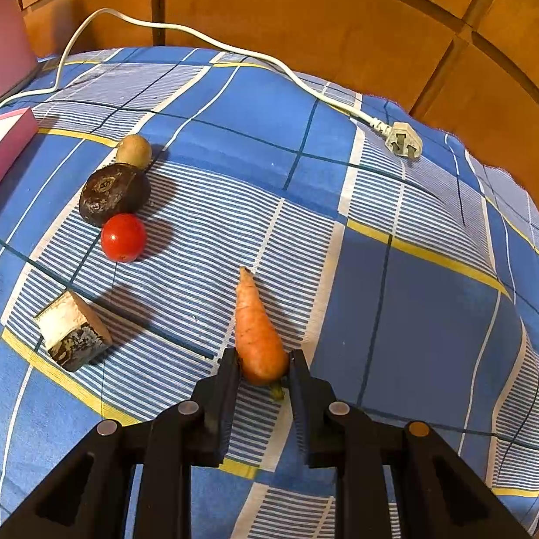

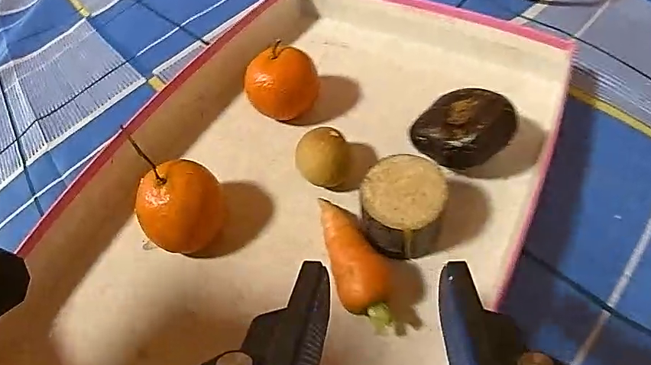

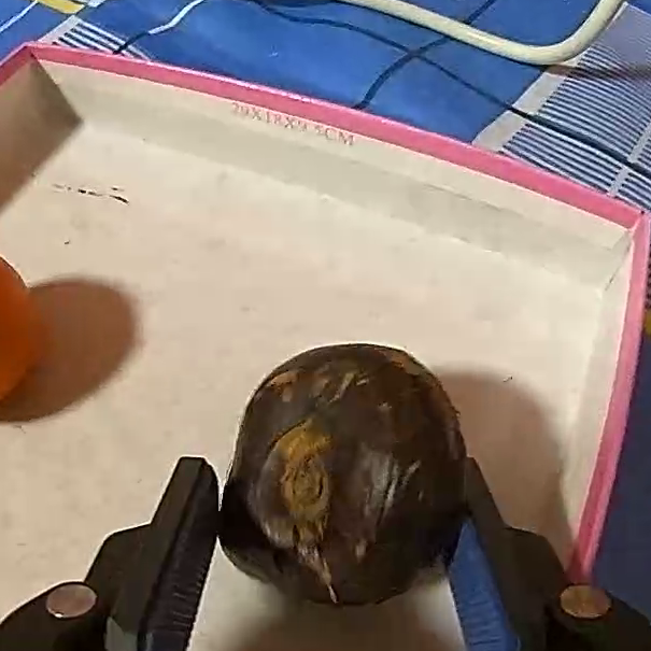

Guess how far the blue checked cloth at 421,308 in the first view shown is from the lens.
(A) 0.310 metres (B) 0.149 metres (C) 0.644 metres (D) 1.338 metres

B

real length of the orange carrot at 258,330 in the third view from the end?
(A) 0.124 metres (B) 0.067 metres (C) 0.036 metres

B

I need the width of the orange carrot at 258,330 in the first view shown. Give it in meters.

0.019 metres

